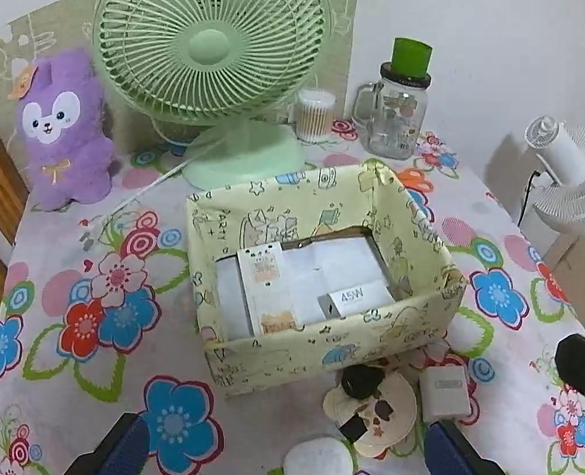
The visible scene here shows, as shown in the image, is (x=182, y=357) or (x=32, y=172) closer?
(x=182, y=357)

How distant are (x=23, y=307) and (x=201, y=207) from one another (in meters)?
0.257

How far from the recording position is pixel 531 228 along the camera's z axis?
1.116m

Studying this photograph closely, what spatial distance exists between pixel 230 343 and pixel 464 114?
28.34 inches

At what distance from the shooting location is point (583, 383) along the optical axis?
0.085m

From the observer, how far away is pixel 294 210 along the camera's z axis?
1.116 feet

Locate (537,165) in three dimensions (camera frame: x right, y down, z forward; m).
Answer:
(0.550, -0.199, 0.657)

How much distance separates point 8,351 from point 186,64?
0.350 m

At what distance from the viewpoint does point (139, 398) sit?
10.49 inches

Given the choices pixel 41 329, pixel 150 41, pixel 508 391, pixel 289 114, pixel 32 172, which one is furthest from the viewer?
pixel 289 114

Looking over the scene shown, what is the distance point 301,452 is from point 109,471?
7.80 inches

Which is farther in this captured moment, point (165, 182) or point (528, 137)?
point (528, 137)

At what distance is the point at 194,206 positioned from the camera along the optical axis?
297 millimetres

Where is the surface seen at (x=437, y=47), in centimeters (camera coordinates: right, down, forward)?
(26.1, -36.7, 54.9)

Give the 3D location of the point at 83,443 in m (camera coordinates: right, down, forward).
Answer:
(-0.187, 0.171, 0.231)

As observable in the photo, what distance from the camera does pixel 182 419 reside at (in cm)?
25.7

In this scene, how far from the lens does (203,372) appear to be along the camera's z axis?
28.7 cm

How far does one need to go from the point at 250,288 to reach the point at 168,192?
0.219m

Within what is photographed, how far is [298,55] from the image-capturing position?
30.1cm

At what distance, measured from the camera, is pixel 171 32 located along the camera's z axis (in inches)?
9.82

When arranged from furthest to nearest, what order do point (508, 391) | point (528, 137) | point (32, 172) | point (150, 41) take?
point (528, 137) > point (32, 172) > point (508, 391) > point (150, 41)

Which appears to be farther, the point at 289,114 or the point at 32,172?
the point at 289,114

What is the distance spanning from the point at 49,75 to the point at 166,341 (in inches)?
15.44
